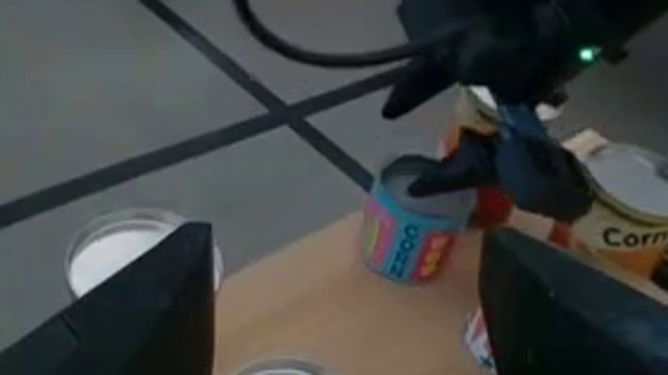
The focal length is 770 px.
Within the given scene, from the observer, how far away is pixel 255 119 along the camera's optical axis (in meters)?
2.335

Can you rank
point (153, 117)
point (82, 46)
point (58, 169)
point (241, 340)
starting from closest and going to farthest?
point (241, 340)
point (58, 169)
point (153, 117)
point (82, 46)

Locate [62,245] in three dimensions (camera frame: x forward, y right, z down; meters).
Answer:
(1.758, -0.627, 0.134)

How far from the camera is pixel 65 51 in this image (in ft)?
7.826

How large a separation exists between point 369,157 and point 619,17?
1.935m

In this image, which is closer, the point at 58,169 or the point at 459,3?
the point at 459,3

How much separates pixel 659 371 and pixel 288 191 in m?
2.049

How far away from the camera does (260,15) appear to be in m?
2.895

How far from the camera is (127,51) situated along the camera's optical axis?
2.470m

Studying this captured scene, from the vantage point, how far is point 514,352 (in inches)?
3.85

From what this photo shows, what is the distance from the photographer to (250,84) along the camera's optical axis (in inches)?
98.05

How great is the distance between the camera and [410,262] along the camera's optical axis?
0.491m

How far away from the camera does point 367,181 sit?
2.226 meters

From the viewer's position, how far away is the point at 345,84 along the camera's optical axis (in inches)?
103.53

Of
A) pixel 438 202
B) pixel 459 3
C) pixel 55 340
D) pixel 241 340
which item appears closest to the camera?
pixel 55 340

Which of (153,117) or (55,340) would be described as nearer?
(55,340)

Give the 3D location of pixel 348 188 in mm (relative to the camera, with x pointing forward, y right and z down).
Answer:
(2182, 37, 1)

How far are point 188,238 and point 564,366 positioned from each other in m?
0.047

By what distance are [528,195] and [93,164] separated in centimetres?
177.5

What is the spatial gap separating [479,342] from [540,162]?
0.128 meters

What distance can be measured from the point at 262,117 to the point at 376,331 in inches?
76.22

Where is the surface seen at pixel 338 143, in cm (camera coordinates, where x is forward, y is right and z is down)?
(233.9, 1.2, -13.6)
